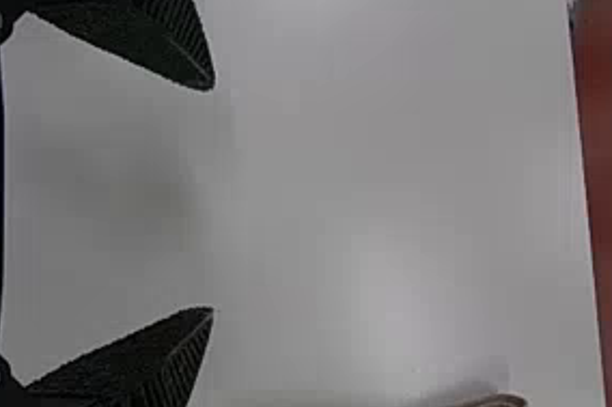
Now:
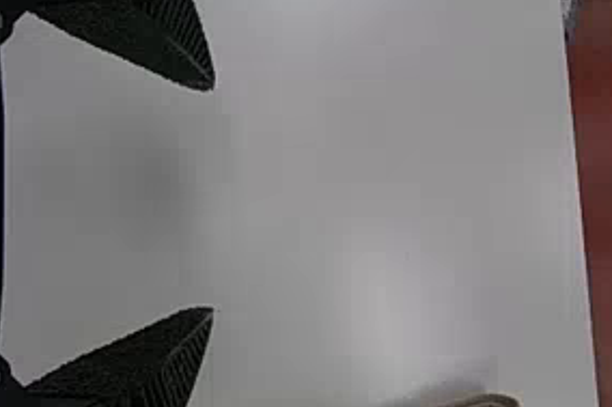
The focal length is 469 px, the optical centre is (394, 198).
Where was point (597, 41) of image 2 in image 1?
[604, 32]
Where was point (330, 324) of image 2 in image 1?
[329, 323]
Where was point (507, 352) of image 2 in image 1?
[514, 349]
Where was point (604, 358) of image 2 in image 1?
[611, 352]
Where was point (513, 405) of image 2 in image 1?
[523, 404]
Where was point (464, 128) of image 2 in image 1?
[468, 117]
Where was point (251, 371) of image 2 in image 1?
[245, 374]
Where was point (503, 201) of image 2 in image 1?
[509, 193]
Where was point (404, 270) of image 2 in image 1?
[406, 266]
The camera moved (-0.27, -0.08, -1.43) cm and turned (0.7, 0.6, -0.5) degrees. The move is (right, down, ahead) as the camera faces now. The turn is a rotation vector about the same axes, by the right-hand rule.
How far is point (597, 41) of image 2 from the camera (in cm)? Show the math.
Same point in image 1: (604, 32)
Lens distortion: small
Corrected for the turn = (604, 32) rotated by (-0.7, -0.6, 0.5) degrees = (599, 41)
Parallax in x = 599 - 597 = 2 px, too small to triangulate
Depth by eye ≈ 248.1 cm
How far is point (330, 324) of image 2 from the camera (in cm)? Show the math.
Same point in image 1: (329, 323)
Lens distortion: small
Corrected for the turn = (329, 323) rotated by (-0.7, -0.6, 0.5) degrees = (323, 329)
Parallax in x = 323 - 330 = -7 px, too small to triangulate
Depth by eye ≈ 29.3 cm
